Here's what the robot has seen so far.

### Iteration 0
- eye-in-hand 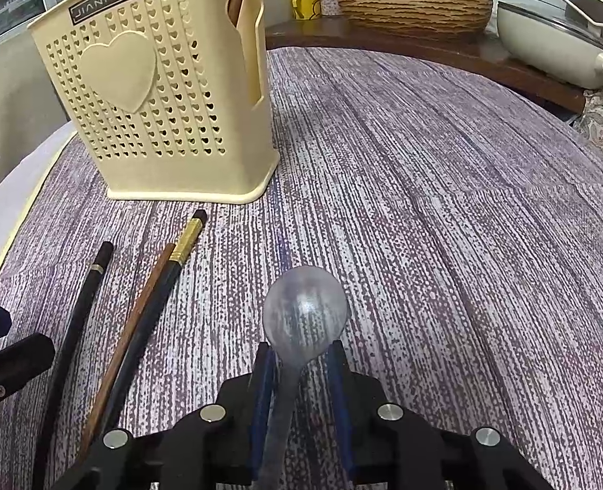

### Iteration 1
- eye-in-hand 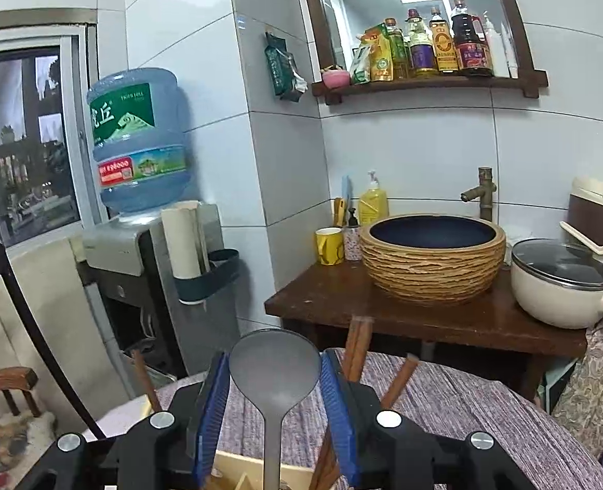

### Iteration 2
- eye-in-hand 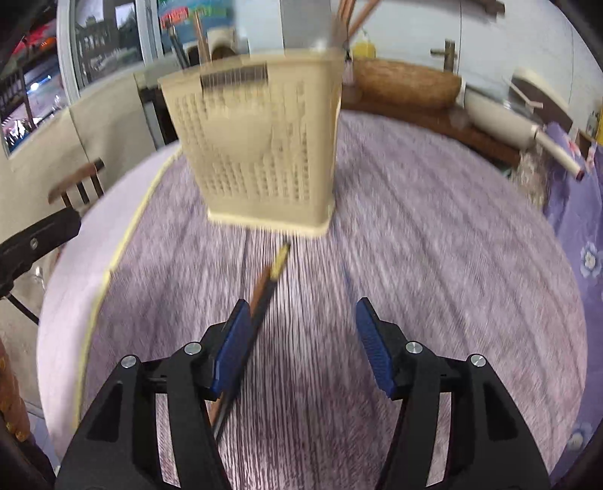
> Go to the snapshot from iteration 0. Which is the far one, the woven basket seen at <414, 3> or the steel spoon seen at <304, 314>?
the woven basket
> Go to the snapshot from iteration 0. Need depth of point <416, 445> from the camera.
0.061 metres
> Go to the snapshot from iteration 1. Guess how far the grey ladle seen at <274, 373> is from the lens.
0.111 metres
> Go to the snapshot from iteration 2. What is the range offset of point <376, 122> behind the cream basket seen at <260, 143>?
0.283 metres
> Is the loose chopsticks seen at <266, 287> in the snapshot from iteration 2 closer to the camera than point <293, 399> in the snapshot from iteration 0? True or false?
false
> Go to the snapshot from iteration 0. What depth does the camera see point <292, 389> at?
0.119 metres
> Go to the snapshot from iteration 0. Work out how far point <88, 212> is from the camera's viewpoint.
0.213 metres
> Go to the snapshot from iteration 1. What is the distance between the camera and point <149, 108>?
0.674 metres
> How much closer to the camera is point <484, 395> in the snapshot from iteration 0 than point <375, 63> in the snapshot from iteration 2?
0.381 metres
